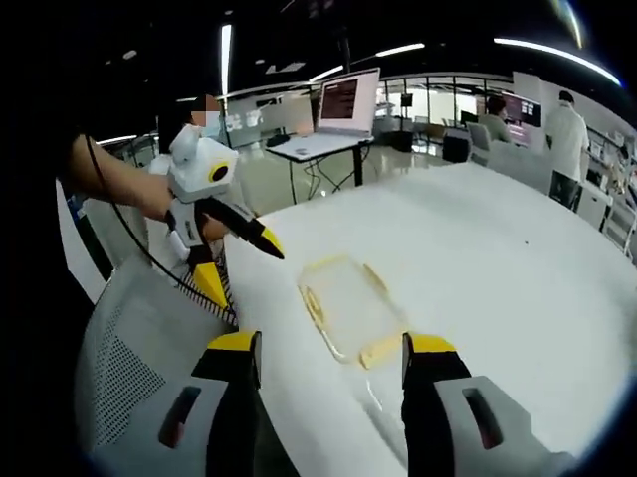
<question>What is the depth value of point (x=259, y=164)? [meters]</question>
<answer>From where the picture was taken, point (x=259, y=164) is about 4.01 m away.</answer>
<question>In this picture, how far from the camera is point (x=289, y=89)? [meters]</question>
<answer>The distance between the lens and point (x=289, y=89) is 4.46 m.</answer>
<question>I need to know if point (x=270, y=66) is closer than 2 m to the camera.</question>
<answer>No.</answer>
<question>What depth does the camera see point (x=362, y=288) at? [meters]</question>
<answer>Point (x=362, y=288) has a depth from the camera of 0.32 m.</answer>
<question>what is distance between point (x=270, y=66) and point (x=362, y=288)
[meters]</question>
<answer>The direct distance between point (x=270, y=66) and point (x=362, y=288) works out to 5.79 m.</answer>
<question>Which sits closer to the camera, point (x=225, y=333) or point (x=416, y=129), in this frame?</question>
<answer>In the depth comparison of point (x=225, y=333) and point (x=416, y=129), the closer one is point (x=225, y=333).</answer>
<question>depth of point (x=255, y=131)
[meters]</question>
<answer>Point (x=255, y=131) is at a depth of 4.76 m.</answer>
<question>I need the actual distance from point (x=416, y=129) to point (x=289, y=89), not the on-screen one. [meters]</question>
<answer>The estimated distance from point (x=289, y=89) to point (x=416, y=129) is 3.48 m.</answer>
